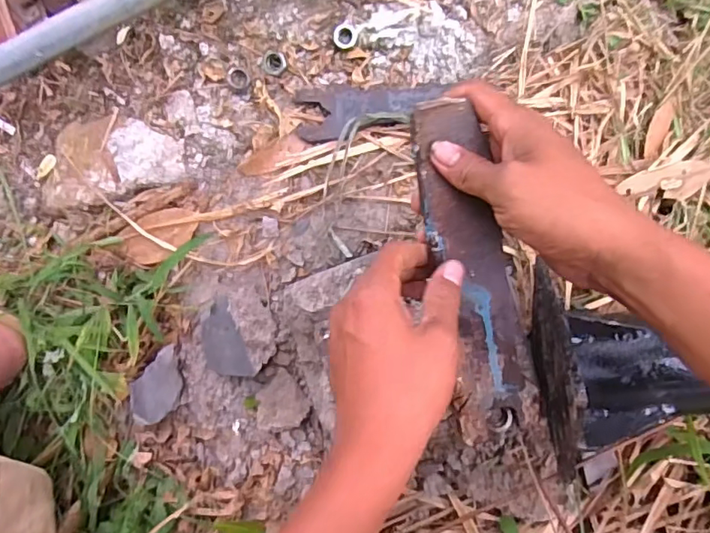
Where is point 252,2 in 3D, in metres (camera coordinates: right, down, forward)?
(-0.109, -0.281, 0.578)

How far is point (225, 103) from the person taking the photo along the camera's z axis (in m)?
0.578

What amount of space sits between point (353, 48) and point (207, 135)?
18.0 centimetres

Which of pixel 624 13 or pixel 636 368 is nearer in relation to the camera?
pixel 636 368

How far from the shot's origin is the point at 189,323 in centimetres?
60.8

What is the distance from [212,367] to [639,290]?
1.453 ft

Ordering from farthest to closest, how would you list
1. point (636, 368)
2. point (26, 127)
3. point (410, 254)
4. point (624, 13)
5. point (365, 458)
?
point (26, 127), point (624, 13), point (636, 368), point (410, 254), point (365, 458)

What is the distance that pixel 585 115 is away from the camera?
0.560 metres

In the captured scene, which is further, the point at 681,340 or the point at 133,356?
the point at 133,356

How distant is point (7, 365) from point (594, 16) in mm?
718

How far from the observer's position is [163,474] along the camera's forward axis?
23.82 inches

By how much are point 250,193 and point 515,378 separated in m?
0.338

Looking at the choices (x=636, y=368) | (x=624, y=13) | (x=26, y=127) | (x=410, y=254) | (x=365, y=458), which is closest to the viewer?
(x=365, y=458)

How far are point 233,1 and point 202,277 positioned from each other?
29.8 centimetres

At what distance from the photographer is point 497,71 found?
1.846ft

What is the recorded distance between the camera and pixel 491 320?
383mm

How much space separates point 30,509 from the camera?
44.5 cm

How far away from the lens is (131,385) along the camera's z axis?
61.1cm

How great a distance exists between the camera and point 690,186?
0.543 meters

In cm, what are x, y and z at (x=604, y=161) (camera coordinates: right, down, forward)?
(25.6, -10.8, 55.7)

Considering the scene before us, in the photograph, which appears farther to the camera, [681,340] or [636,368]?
[636,368]

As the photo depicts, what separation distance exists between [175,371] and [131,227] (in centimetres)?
16.6

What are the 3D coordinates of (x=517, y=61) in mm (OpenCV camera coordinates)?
(167, -210, 557)
